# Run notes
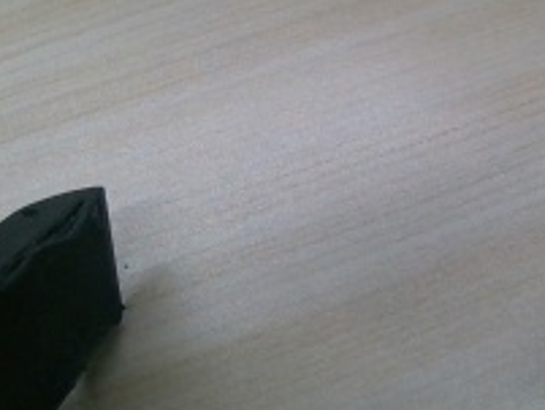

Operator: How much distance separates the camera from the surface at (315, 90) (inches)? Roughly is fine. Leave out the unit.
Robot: 5
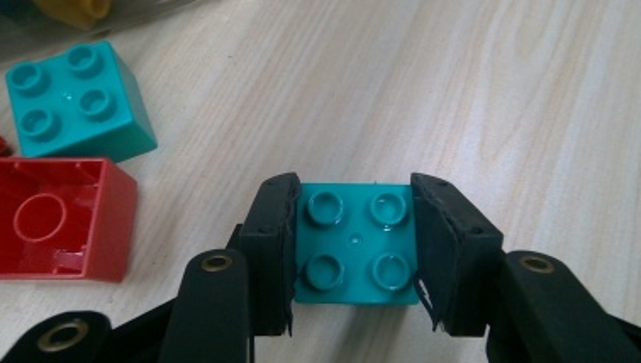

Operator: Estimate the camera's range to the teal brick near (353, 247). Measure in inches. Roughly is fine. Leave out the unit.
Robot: 4
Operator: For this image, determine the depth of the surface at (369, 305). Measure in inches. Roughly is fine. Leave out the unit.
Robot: 4
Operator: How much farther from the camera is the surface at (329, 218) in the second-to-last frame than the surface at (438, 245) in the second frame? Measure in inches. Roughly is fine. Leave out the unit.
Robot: 1
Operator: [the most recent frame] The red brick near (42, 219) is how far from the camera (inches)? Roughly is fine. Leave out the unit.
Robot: 4
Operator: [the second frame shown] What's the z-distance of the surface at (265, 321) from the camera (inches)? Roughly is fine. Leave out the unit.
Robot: 3
